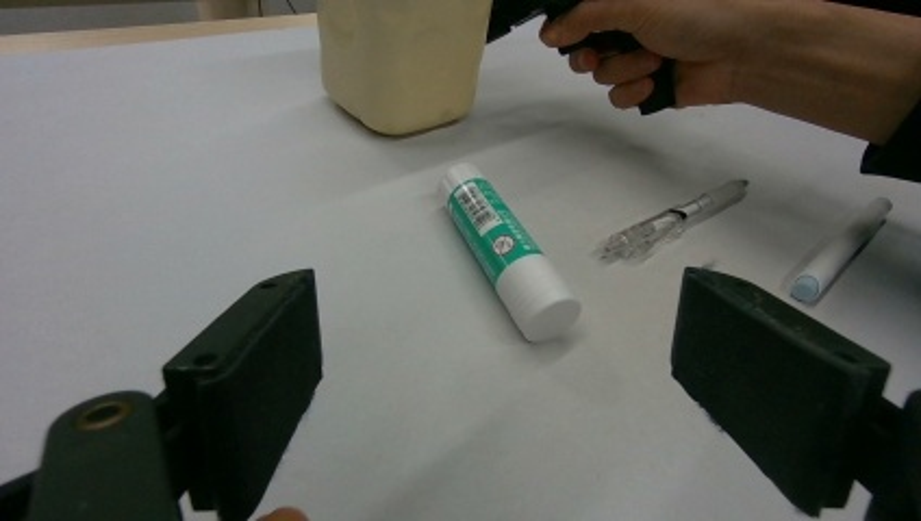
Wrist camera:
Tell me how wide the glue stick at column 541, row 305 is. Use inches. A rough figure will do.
About 1 inch
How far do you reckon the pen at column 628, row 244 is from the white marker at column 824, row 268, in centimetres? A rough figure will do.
About 11 centimetres
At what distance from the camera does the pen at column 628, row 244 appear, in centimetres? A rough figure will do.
About 24 centimetres
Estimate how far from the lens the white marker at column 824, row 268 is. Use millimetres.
About 250 millimetres
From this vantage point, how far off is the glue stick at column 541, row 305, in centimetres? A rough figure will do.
About 18 centimetres
